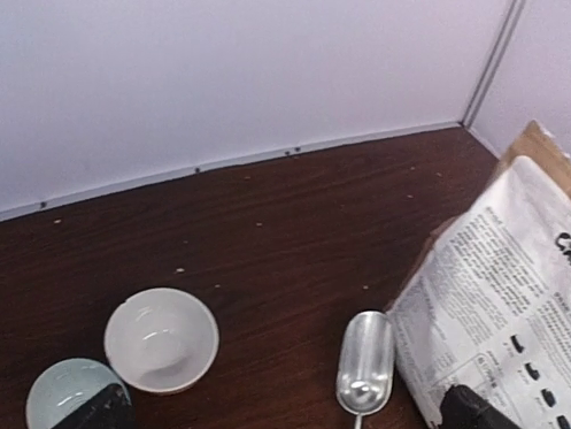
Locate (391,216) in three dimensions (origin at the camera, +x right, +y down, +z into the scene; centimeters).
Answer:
(17.4, 0.4, 62.2)

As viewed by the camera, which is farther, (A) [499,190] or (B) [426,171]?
(B) [426,171]

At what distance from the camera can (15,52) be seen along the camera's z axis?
0.381 metres

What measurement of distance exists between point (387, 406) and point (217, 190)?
404mm

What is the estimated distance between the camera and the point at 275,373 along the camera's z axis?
420 mm

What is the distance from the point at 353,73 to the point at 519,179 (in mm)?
453

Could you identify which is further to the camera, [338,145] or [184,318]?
[338,145]

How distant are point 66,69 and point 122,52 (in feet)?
0.265

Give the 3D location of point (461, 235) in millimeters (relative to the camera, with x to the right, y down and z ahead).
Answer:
(151, 18, 310)

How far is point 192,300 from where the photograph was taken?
398 millimetres

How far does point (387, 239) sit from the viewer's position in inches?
23.08

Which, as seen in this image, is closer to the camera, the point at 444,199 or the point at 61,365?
the point at 61,365

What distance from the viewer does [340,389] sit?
382 mm

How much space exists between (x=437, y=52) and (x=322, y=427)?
71.8cm

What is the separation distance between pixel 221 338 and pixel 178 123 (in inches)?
13.24

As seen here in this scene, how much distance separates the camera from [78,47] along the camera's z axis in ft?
1.393

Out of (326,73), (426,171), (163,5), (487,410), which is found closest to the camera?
(487,410)

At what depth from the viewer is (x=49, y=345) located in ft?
1.277

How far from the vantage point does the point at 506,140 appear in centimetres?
84.2

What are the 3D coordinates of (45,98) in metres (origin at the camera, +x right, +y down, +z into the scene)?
(-0.330, -0.159, 0.446)

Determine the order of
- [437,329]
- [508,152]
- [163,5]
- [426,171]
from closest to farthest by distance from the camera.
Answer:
[508,152], [437,329], [163,5], [426,171]

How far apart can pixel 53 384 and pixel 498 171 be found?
1.542ft

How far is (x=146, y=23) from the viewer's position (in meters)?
0.448
